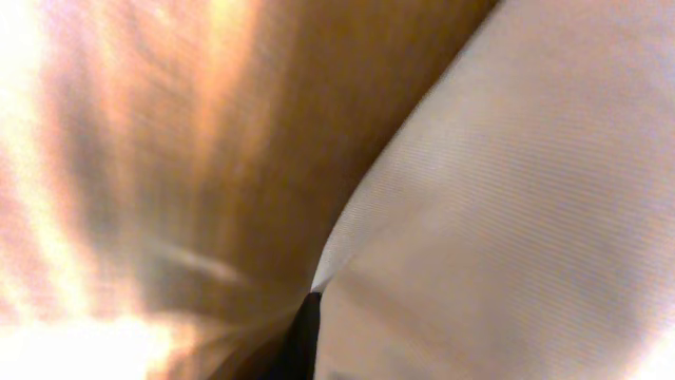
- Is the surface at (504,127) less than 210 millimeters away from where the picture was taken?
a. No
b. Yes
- b
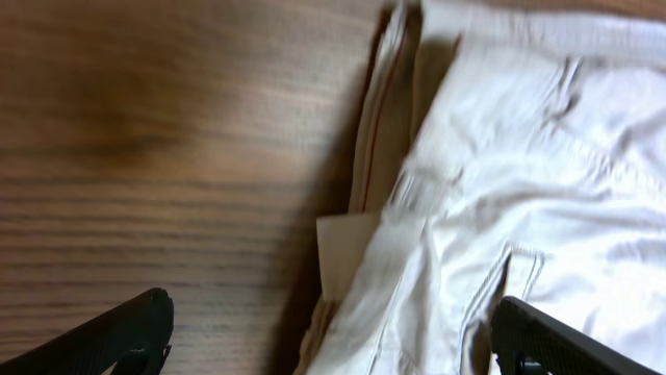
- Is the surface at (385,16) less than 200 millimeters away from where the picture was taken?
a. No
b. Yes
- b
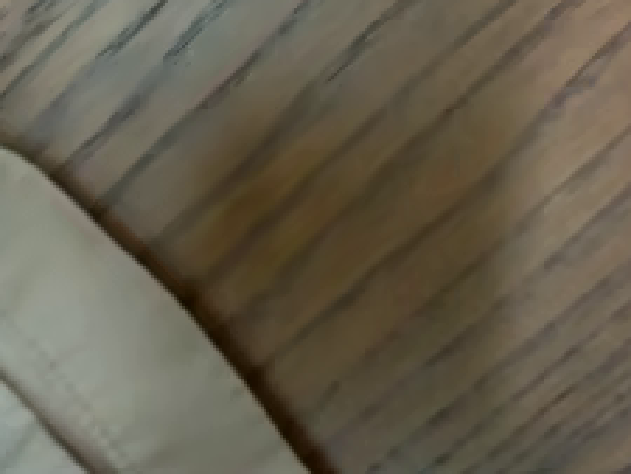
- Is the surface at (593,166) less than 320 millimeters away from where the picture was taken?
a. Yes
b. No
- a
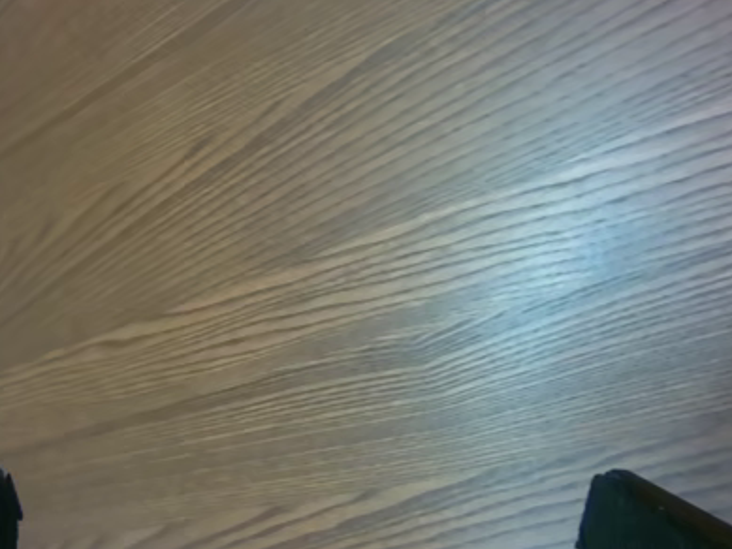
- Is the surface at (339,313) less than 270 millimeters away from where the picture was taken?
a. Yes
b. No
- b
